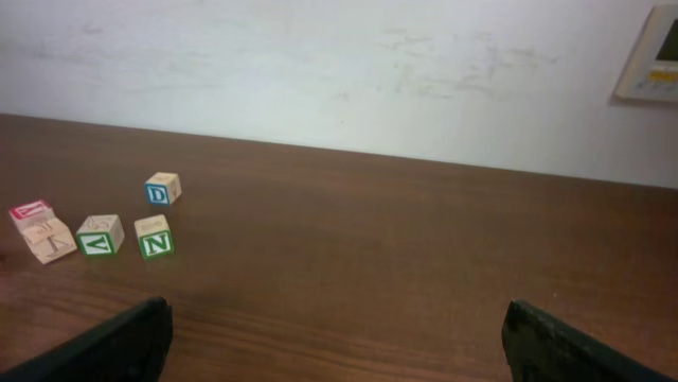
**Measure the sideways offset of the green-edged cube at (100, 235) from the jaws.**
From here, 24.1 centimetres to the left.

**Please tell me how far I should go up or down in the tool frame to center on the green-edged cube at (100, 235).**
Move the gripper 11.4 centimetres down.

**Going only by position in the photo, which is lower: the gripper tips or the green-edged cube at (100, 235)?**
In the photo, the gripper tips appear lower than the green-edged cube at (100, 235).

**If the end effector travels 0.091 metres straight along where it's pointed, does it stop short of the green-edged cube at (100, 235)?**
Yep.

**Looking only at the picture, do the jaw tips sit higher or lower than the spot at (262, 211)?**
The jaw tips are lower in the picture.

